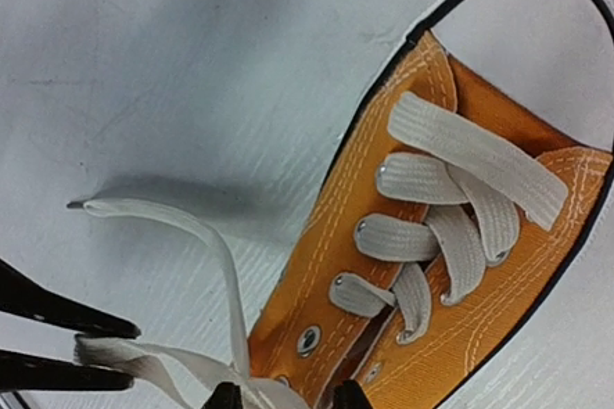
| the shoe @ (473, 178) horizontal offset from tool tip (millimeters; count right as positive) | 44 |
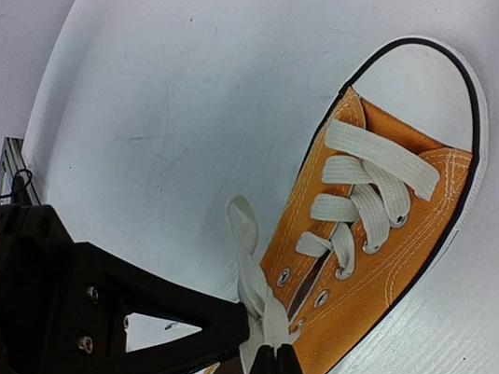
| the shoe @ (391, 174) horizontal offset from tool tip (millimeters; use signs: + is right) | 44 |
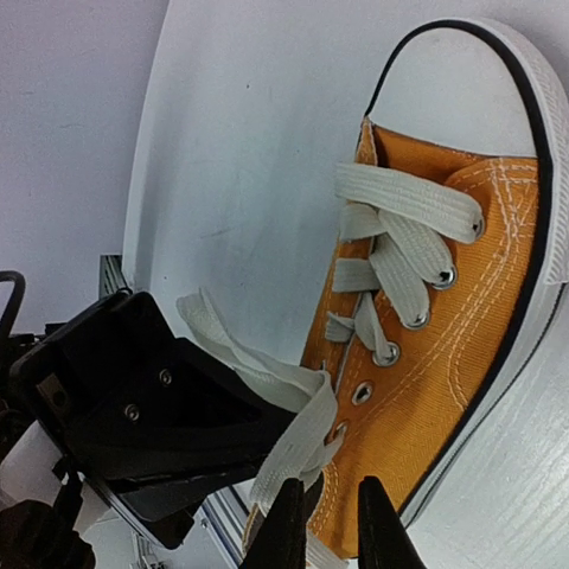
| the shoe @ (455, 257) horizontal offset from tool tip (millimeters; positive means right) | 34 |
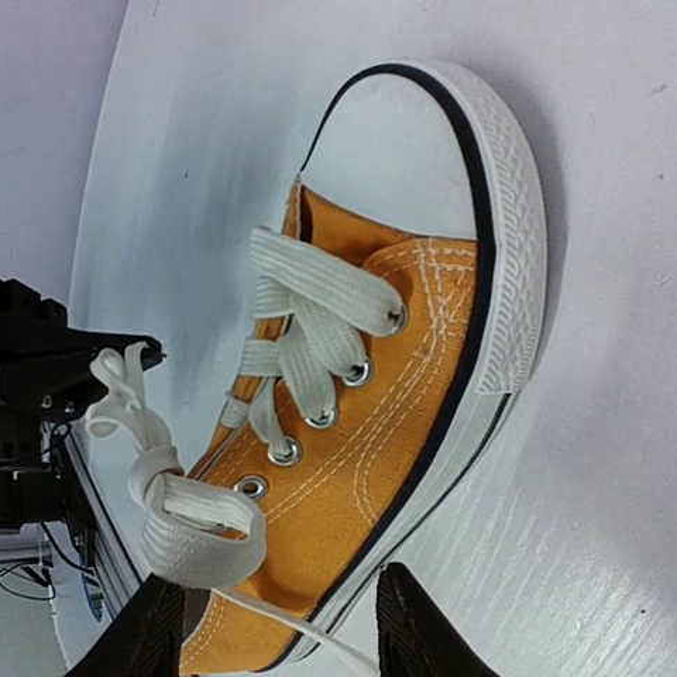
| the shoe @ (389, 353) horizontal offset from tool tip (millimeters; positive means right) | 25 |
